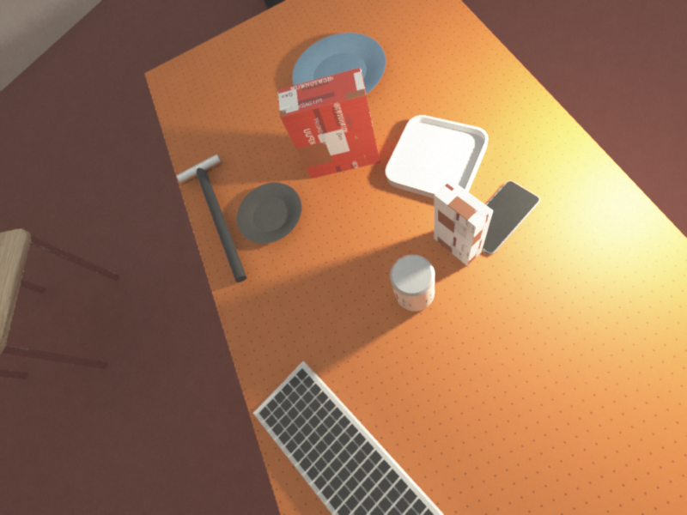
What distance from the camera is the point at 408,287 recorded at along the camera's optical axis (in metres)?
0.665

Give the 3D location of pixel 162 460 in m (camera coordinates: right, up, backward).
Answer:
(-0.652, -0.732, -1.450)

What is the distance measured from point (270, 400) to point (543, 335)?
19.69 inches

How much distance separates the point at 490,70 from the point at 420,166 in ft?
0.977

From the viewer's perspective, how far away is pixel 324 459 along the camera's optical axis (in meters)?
0.684

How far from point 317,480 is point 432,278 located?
0.388 meters

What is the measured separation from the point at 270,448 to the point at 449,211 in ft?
1.704

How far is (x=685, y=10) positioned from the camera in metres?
1.692

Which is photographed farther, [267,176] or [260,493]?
[260,493]

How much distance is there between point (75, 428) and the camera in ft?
5.132

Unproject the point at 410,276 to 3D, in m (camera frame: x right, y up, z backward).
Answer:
(0.112, -0.032, -0.671)

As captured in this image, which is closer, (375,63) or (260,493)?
(375,63)

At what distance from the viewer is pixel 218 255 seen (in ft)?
2.933

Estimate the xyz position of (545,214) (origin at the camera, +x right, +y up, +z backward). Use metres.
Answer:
(0.390, 0.084, -0.776)

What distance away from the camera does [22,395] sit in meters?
1.666

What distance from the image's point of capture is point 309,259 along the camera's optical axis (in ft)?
2.769

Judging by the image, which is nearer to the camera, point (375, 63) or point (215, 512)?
point (375, 63)

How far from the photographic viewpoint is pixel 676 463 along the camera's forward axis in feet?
1.957

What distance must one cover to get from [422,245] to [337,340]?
0.823ft

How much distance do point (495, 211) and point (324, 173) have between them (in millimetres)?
374

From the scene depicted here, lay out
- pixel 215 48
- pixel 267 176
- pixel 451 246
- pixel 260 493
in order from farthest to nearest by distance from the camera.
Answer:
pixel 260 493, pixel 215 48, pixel 267 176, pixel 451 246

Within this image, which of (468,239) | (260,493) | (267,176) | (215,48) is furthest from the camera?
(260,493)

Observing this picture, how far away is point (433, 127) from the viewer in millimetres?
898
